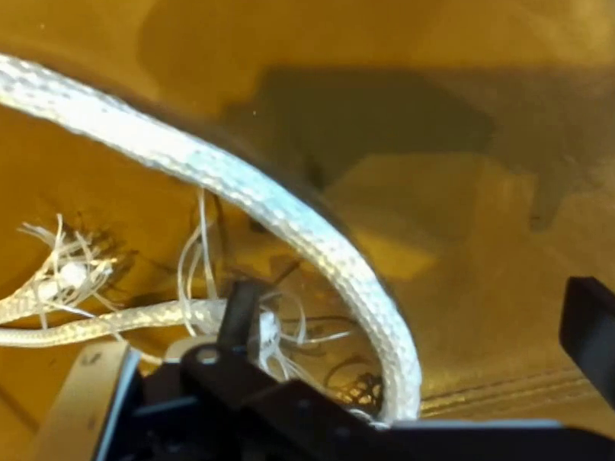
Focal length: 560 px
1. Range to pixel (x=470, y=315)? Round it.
About 0.20 metres
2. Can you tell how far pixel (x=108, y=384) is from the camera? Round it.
About 0.11 metres
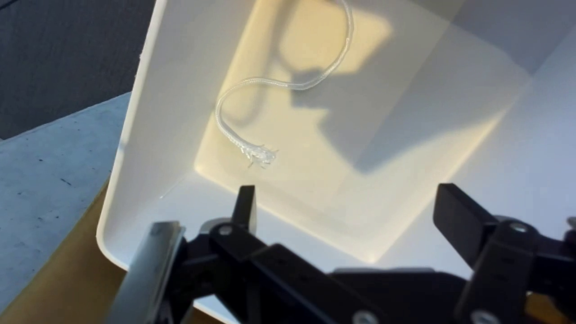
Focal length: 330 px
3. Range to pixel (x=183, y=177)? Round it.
About 0.39 metres
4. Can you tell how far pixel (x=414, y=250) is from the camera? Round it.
About 0.36 metres
